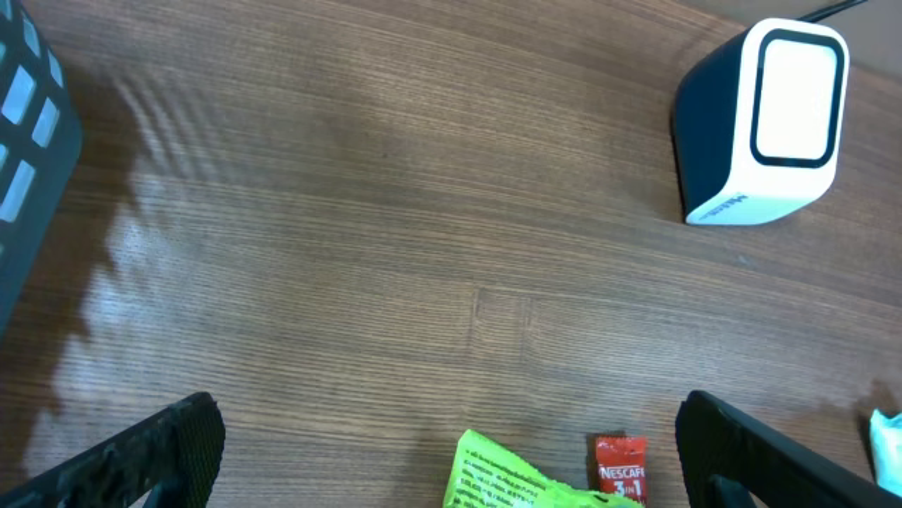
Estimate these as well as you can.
1. The white barcode scanner remains still. In the picture, must the red sachet travel down or up to get to it?
(A) down (B) up
(B)
2. Measured against the green packet, does the white barcode scanner sit left or right in the frame?
(A) left (B) right
(B)
3. Moving the red sachet toward the white barcode scanner: is that a move to the left or to the right in this view?
(A) left (B) right
(B)
4. If the white barcode scanner were slid to the green packet, which way would it move in the image, down or up?
(A) down (B) up
(A)
5. Would the gripper fingertips undershoot the red sachet given a forward move of 18 cm?
(A) No (B) Yes
(A)
